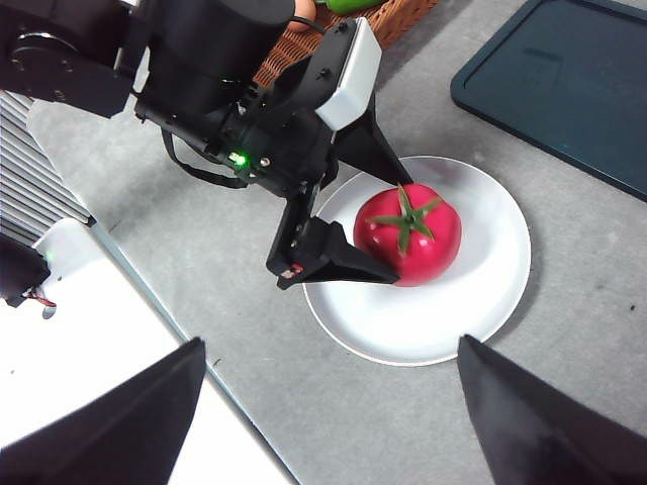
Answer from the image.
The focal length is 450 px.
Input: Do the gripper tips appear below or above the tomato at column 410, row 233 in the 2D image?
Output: Below.
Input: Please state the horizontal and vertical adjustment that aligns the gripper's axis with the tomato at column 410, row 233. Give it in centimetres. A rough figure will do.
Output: 6 cm to the right, 4 cm down.
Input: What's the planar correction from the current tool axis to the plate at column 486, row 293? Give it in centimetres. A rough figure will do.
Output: 12 cm to the right, 9 cm down.
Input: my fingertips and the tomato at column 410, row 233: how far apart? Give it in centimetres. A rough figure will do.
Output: 21 cm.
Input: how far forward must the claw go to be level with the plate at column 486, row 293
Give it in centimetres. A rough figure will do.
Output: 21 cm.
